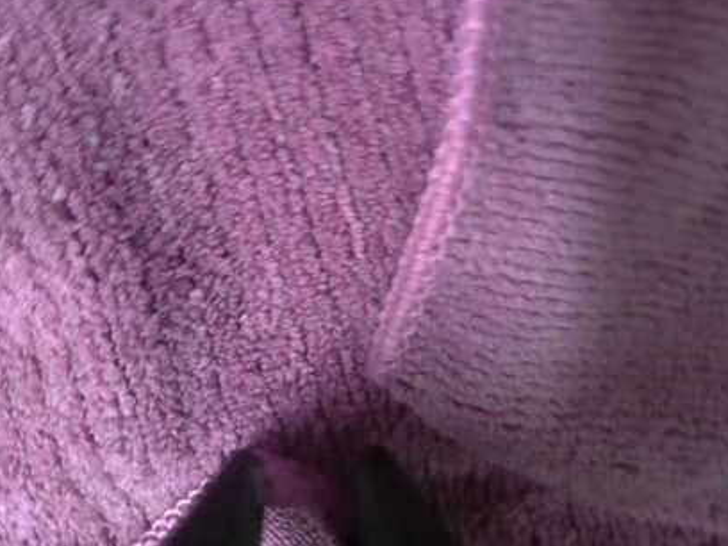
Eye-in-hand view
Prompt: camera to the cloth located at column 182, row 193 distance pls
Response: 94 millimetres.

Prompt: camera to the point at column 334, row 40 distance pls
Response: 92 millimetres.

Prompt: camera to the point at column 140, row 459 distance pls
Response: 103 millimetres.

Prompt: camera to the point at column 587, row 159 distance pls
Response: 96 millimetres.

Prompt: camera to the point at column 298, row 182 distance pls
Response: 95 millimetres.

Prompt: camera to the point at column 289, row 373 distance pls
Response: 101 millimetres.

